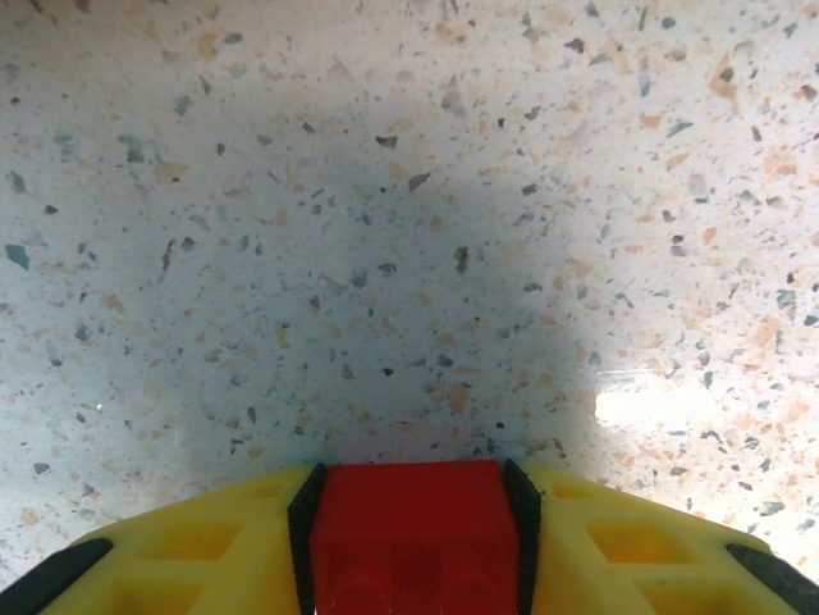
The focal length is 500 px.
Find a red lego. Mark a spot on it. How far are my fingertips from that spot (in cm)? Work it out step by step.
Where the fingertips would meet: pixel (416, 490), depth ≈ 9.3 cm
Red lego: pixel (413, 538), depth ≈ 7.3 cm
Ahead = object depth - fingertip depth = 7.3 - 9.3 = -2.0 cm
Right of the fingertips ≈ -0.1 cm
Down from the fingertips ≈ 0.0 cm
Distance = sqrt(ahead^2 + right^2 + down^2) = sqrt((-2.0)^2 + (-0.1)^2 + 0.0^2) = 2.0 cm
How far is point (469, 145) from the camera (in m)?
0.077
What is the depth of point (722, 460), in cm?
9.1
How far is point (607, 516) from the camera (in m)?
0.070
